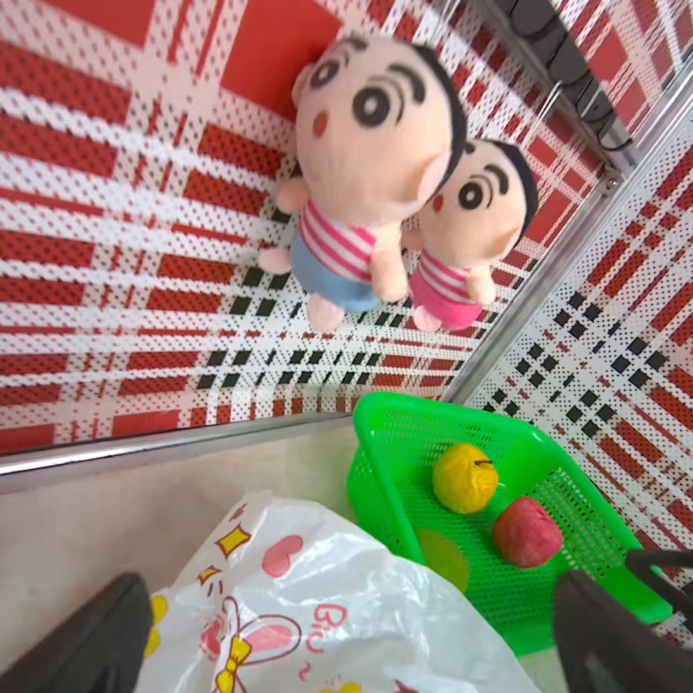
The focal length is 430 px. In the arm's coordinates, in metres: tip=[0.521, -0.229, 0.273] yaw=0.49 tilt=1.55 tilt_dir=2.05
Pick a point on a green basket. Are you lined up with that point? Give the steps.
Green basket: pixel (406, 429)
Spot straight below the gripper: below the picture
Offset right in the picture: about 0.178 m
Offset up in the picture: about 0.370 m
Picture right, in the arm's axes = (cos(yaw), sin(yaw)) = (cos(0.49), sin(0.49)) = (0.882, 0.471)
Picture up, in the arm's axes = (-sin(yaw), cos(yaw)) = (-0.471, 0.882)
Move = offset right * picture right + offset up * picture up = 0.178 * (0.882, 0.471) + 0.370 * (-0.471, 0.882) = (-0.017, 0.410) m
New position = tip + move = (0.521, -0.229) + (-0.017, 0.410) = (0.504, 0.181) m
Length of the move = sqrt((-0.017)^2 + 0.410^2) = 0.410 m
Lined up (within 0.02 m)? 0.410 >= 0.02, so no
